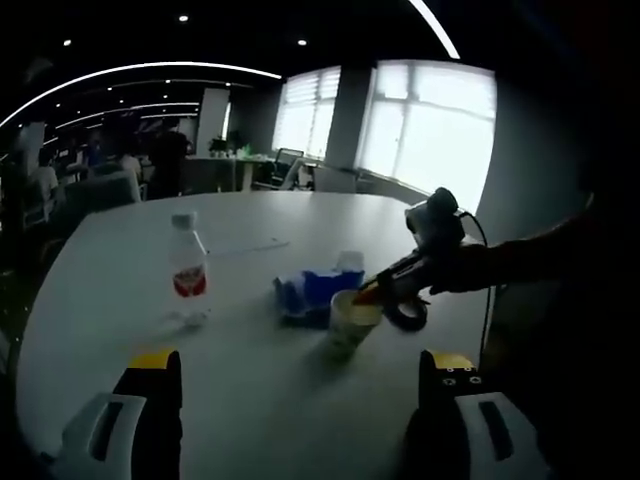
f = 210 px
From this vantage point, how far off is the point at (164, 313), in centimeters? 29.5 centimeters.
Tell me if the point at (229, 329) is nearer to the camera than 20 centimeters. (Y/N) N.
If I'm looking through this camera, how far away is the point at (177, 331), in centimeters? 27.4 centimeters.
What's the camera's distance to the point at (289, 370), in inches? 10.2 inches.
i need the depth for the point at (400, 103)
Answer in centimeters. 208.8 centimeters.
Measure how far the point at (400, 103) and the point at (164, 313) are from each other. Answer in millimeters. 3079 millimeters.
